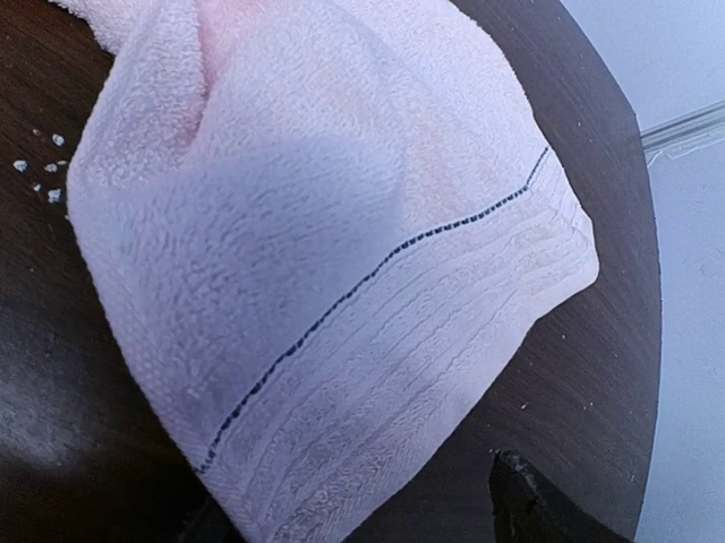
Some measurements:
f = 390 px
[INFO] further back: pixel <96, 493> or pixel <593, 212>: pixel <593, 212>
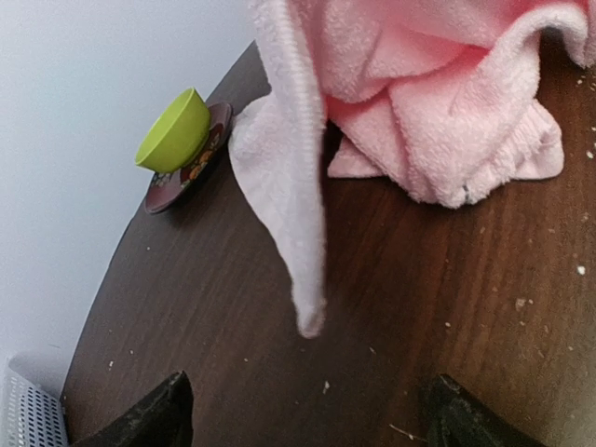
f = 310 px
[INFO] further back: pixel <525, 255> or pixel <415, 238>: pixel <415, 238>
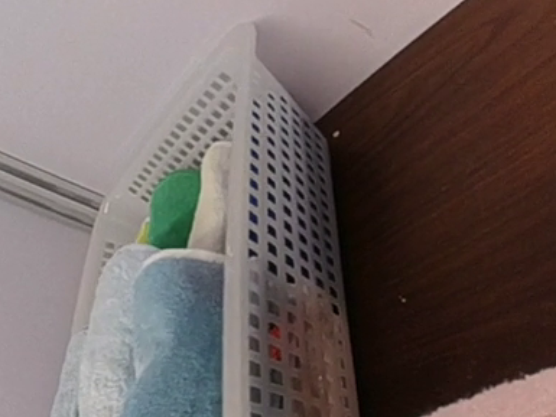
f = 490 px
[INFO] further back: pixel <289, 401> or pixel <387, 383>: pixel <387, 383>
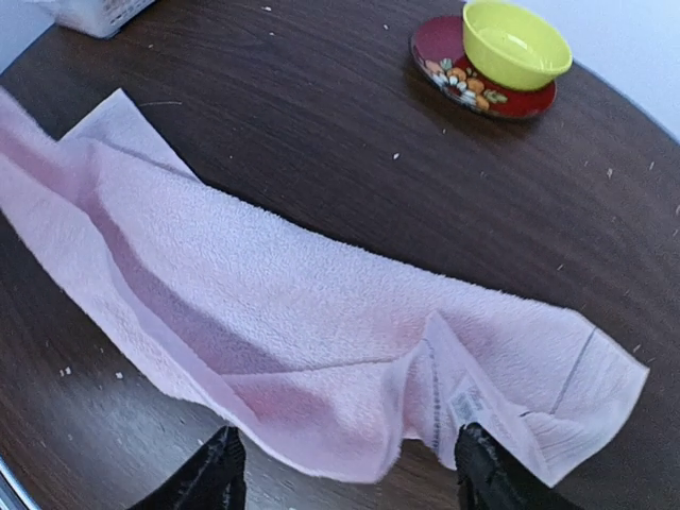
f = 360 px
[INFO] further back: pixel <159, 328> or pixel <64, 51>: pixel <64, 51>
